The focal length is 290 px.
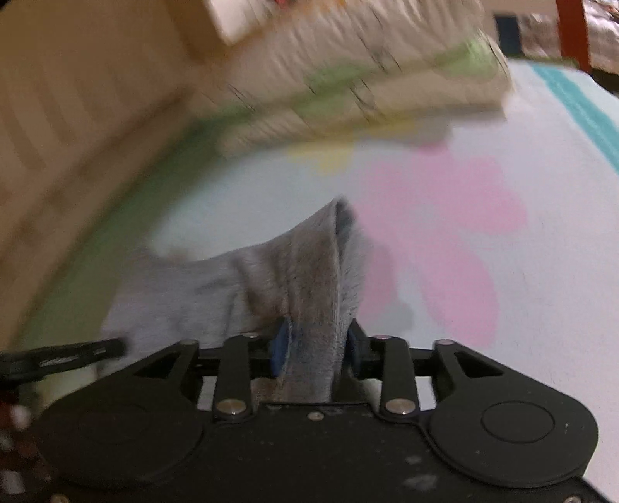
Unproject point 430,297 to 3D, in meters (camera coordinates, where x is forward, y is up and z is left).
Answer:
(0.265, -0.034, -0.112)

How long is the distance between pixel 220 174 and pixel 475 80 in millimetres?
593

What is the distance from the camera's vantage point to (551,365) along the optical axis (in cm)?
17.2

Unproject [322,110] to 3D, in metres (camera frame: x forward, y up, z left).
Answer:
(0.468, 0.275, -0.011)

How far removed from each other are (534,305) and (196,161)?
3.033 ft

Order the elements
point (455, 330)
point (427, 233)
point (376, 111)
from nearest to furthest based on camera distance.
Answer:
1. point (455, 330)
2. point (427, 233)
3. point (376, 111)

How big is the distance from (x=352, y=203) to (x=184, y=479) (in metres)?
0.394

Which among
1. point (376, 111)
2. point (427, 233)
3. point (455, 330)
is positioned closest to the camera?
point (455, 330)

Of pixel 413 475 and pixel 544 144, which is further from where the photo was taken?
pixel 544 144

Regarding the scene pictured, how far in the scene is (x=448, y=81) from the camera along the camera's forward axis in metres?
0.354

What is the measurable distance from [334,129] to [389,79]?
0.145 metres

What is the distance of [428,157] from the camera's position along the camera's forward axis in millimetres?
415

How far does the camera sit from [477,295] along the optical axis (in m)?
0.245

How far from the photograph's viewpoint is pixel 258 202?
500mm

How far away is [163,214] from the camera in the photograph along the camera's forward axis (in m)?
0.650

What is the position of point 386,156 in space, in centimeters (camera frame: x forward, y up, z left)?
(45.2, 17.9, -11.8)

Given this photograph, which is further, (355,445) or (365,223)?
(365,223)

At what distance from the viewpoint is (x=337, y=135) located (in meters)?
0.507

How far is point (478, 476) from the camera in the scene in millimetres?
34

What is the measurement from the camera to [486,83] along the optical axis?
1.111 ft

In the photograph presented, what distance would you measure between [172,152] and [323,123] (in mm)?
631

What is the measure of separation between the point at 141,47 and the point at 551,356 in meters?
1.364

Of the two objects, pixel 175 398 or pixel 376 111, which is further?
pixel 376 111
